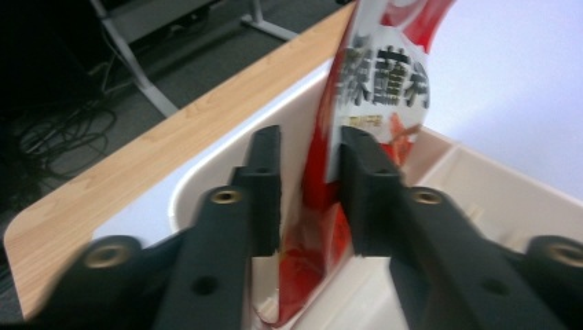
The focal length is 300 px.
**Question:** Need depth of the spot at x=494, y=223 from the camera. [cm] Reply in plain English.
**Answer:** Depth: 18.6 centimetres.

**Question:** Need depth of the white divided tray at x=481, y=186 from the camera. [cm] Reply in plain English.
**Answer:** Depth: 20.4 centimetres.

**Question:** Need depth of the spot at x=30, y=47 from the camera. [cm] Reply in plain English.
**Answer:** Depth: 111.8 centimetres.

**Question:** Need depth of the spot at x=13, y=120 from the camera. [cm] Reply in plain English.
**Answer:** Depth: 134.6 centimetres.

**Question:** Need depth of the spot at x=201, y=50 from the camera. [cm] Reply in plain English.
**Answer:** Depth: 166.7 centimetres.

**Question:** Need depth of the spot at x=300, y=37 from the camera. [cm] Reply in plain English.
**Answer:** Depth: 41.1 centimetres.

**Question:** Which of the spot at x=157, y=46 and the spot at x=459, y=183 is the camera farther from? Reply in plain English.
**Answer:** The spot at x=157, y=46 is further away.

